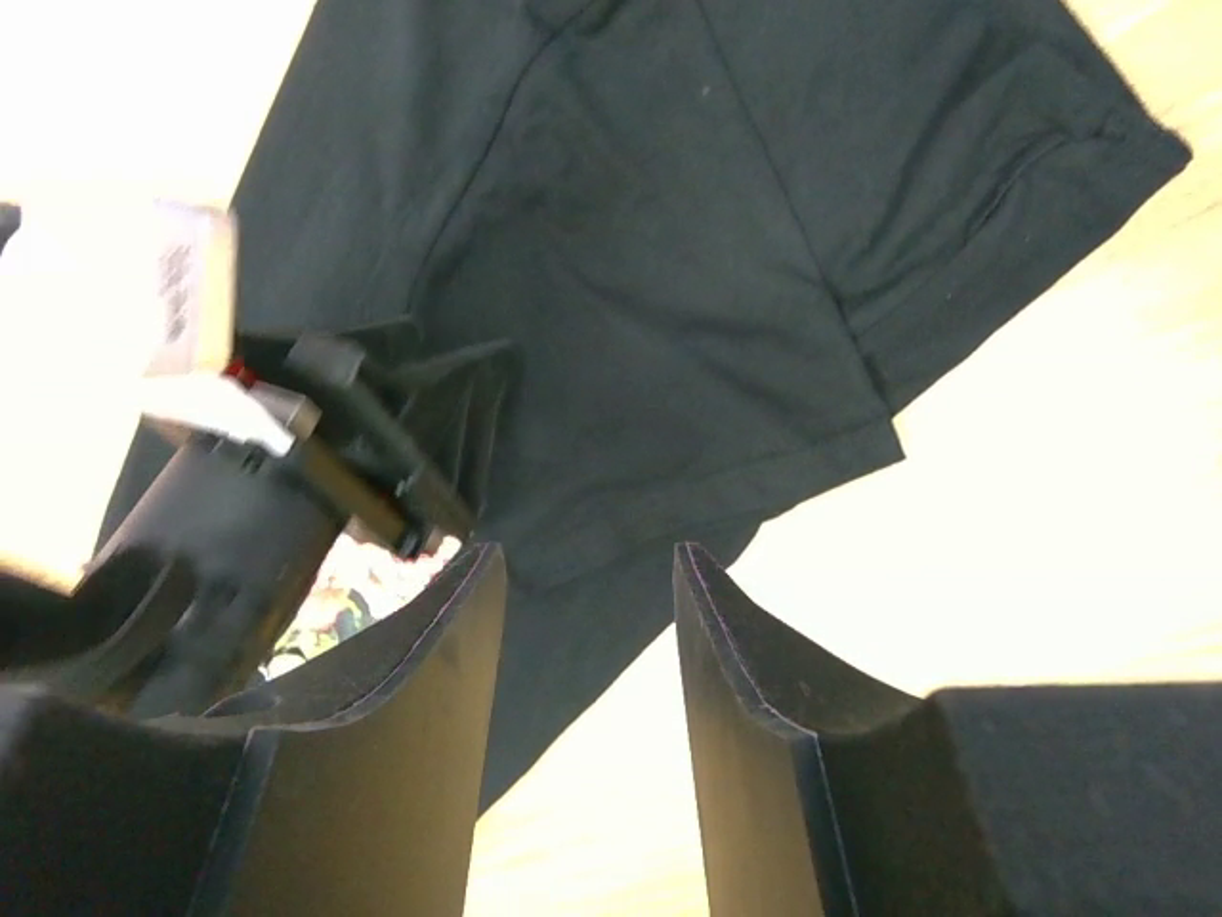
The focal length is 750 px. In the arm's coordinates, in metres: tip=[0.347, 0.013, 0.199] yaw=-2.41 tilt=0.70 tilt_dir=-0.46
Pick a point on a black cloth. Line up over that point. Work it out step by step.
Black cloth: at (739, 218)
Spot straight below the gripper: (726, 416)
Gap right in the picture ≈ 0.004 m
Gap up in the picture ≈ 0.079 m
Picture right, in the arm's axes = (cos(yaw), sin(yaw)) = (cos(-2.41), sin(-2.41)) = (-0.744, -0.668)
Picture up, in the arm's axes = (-sin(yaw), cos(yaw)) = (0.668, -0.744)
Move = gap right × picture right + gap up × picture up = 0.004 × (-0.744, -0.668) + 0.079 × (0.668, -0.744) = (0.050, -0.061) m
New position = tip + move = (0.347, 0.013) + (0.050, -0.061) = (0.397, -0.048) m
Length of the move = √(0.050² + (-0.061)²) = 0.079 m
Already lined up (within 0.02 m)? 0.079 ≥ 0.02, so no
